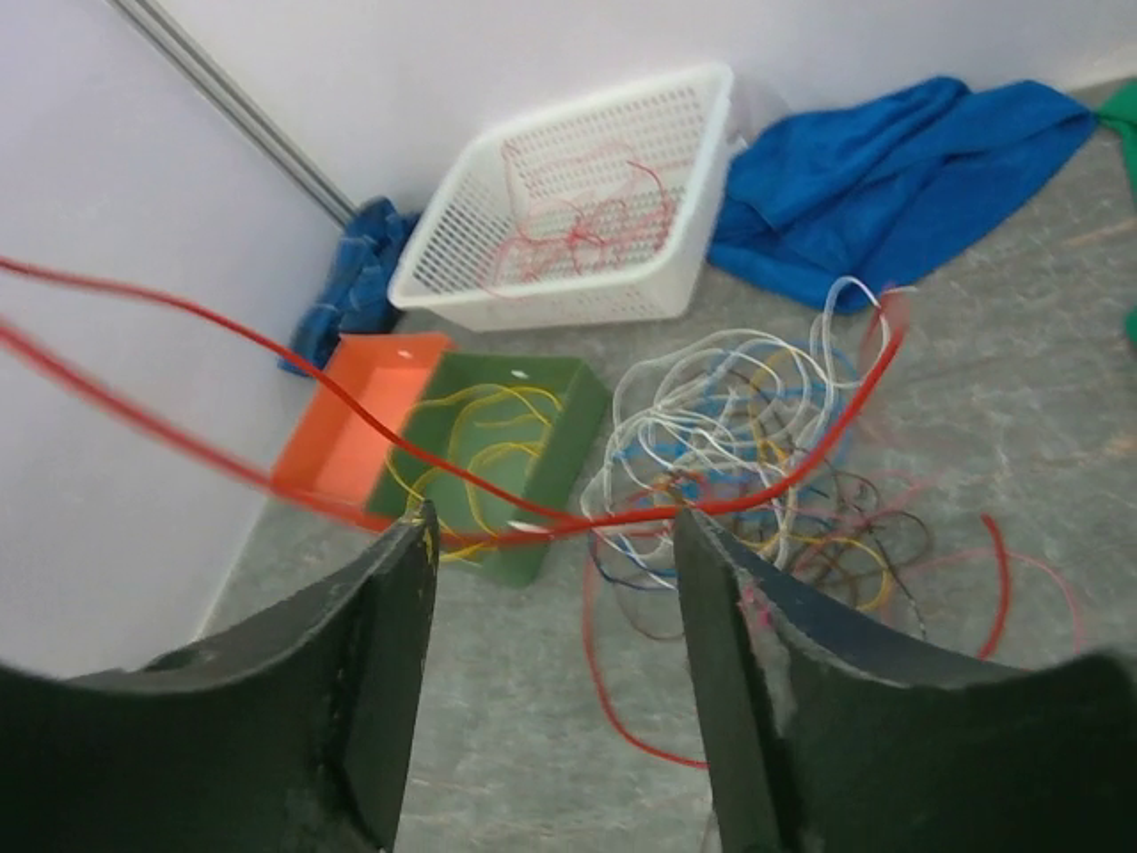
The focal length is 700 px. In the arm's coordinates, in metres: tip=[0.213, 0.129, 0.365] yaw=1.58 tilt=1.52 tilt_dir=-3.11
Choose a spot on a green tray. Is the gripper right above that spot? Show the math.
Green tray: at (542, 480)
Spot straight below the gripper: (880, 785)
Offset right in the picture ≈ -0.195 m
Offset up in the picture ≈ 0.243 m
Picture right, in the arm's axes = (cos(yaw), sin(yaw)) = (cos(1.58), sin(1.58)) = (-0.009, 1.000)
Picture up, in the arm's axes = (-sin(yaw), cos(yaw)) = (-1.000, -0.009)
Move = offset right * picture right + offset up * picture up = -0.195 * (-0.009, 1.000) + 0.243 * (-1.000, -0.009) = (-0.241, -0.197) m
Target = tip + move = (0.213, 0.129) + (-0.241, -0.197) = (-0.028, -0.068) m
Distance to move = sqrt((-0.241)^2 + (-0.197)^2) = 0.311 m
Lined up (within 0.02 m)? 0.311 >= 0.02, so no
